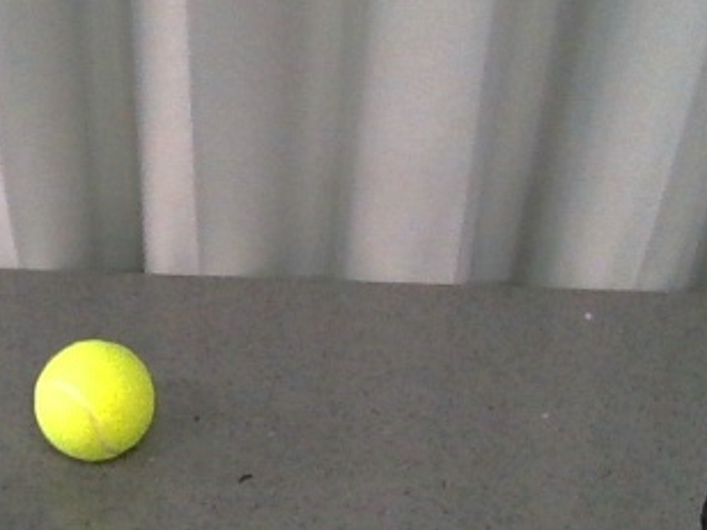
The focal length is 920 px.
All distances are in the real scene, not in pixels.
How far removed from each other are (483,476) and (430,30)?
298 mm

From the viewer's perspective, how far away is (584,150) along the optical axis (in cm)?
71.6

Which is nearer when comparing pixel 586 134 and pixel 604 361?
pixel 604 361

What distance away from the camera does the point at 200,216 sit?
69.2 centimetres

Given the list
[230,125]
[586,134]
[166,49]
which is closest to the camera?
[166,49]

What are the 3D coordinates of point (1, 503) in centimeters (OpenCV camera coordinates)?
(-19.3, 13.1, 47.7)

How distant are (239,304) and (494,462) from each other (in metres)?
0.24

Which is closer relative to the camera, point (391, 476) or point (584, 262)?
point (391, 476)

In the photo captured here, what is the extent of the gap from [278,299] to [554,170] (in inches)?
9.29

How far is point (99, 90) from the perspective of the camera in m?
0.67

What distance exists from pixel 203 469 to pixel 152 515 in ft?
0.15

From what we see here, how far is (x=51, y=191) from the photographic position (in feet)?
2.27

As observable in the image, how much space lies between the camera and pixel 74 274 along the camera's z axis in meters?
0.71

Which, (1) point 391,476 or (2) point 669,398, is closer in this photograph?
(1) point 391,476

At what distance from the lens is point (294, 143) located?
706mm

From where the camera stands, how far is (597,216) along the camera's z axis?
2.395ft

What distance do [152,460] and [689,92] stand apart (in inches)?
17.45

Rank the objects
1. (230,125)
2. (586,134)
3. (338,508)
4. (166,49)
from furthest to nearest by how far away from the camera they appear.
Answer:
(586,134) → (230,125) → (166,49) → (338,508)

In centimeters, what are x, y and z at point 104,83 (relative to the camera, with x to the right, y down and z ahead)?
(-18.6, -13.6, 66.9)

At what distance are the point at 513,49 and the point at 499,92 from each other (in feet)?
0.10

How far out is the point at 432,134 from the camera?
67.7cm

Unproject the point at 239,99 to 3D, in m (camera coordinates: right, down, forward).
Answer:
(-0.083, -0.119, 0.659)

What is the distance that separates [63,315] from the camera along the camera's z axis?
65.5 centimetres
